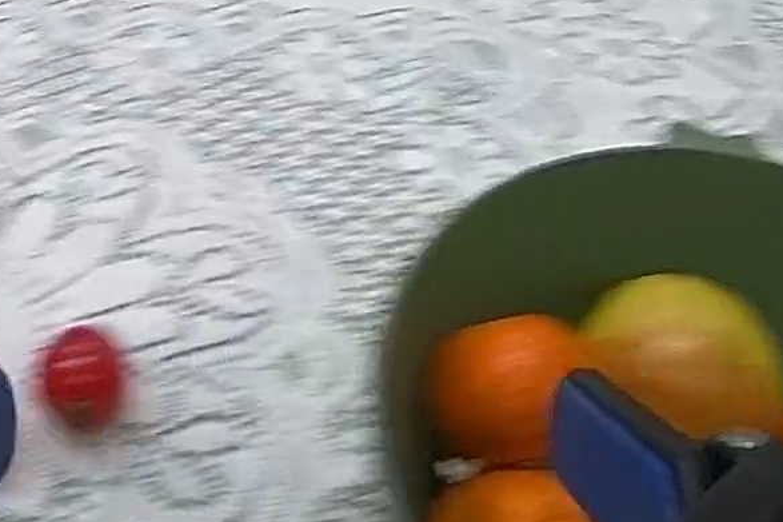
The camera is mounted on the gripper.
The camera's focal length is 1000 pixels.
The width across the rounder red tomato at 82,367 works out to 0.025 m.
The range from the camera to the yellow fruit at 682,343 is 0.248 m.
